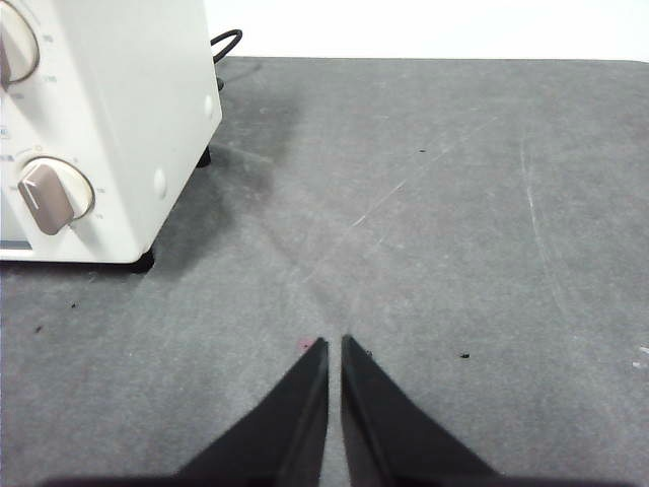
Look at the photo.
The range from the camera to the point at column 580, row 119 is 49.6 cm.
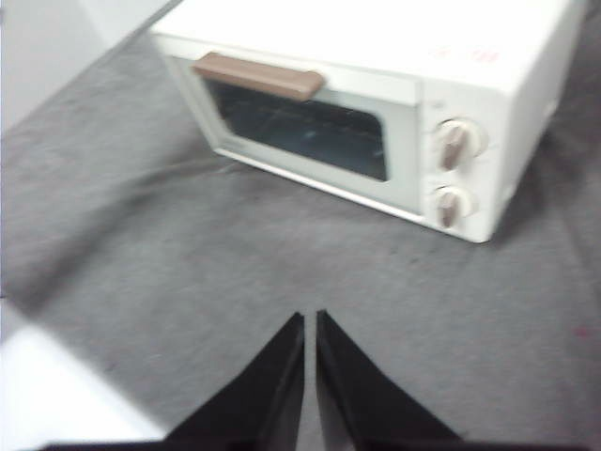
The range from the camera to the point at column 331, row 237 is 48.3 cm.
